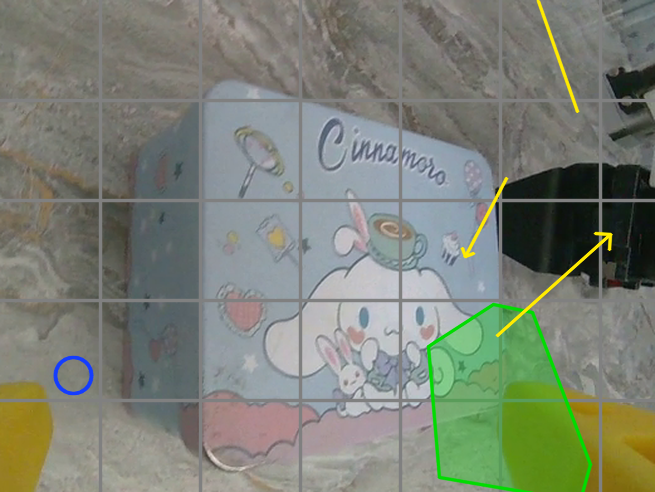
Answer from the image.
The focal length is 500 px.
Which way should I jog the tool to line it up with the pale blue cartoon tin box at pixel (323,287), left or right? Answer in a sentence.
Horizontally, the pale blue cartoon tin box at pixel (323,287) is offset from the gripper to the right.
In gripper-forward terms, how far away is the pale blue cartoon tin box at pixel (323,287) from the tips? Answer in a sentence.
Ignoring sideways offset, the pale blue cartoon tin box at pixel (323,287) is ahead of the fingertips along the gripper's axis by 8.6 cm.
